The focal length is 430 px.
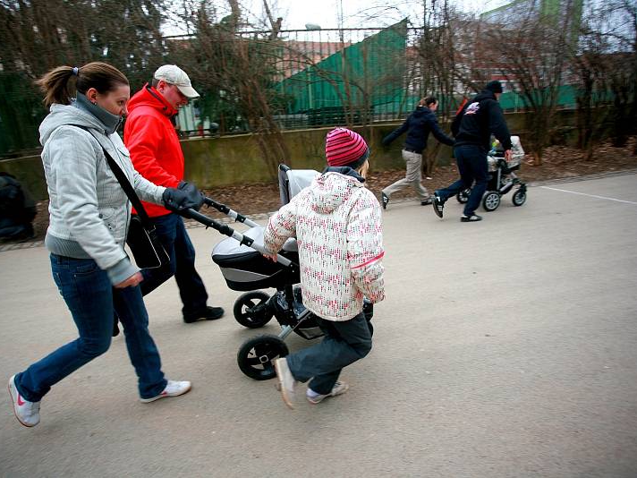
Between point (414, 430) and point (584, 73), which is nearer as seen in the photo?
point (414, 430)

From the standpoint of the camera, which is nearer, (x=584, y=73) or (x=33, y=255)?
(x=33, y=255)

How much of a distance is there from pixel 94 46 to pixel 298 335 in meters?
7.30

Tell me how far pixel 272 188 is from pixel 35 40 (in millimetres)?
4835

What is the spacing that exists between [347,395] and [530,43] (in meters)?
9.07

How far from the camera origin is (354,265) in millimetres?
2190

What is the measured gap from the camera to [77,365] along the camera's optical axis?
7.83 feet

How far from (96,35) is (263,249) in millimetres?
7130

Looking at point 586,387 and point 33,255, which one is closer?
point 586,387

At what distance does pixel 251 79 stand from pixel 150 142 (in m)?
5.33

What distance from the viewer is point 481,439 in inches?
91.2

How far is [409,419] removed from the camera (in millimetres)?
2499

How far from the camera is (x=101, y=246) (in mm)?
1990

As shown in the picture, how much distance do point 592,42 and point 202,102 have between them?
8243mm

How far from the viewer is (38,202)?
8.33 m

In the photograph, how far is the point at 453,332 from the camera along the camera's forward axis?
134 inches

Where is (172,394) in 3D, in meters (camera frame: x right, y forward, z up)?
(-0.95, 2.76, -1.00)

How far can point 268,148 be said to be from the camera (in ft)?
28.9

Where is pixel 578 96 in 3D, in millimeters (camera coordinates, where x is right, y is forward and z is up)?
(5885, 9960, 3235)

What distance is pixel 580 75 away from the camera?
963cm

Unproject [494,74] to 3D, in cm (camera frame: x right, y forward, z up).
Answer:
(386, 962, 362)

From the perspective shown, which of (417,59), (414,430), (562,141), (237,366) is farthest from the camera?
(562,141)

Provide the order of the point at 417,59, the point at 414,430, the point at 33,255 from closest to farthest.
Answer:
1. the point at 414,430
2. the point at 33,255
3. the point at 417,59
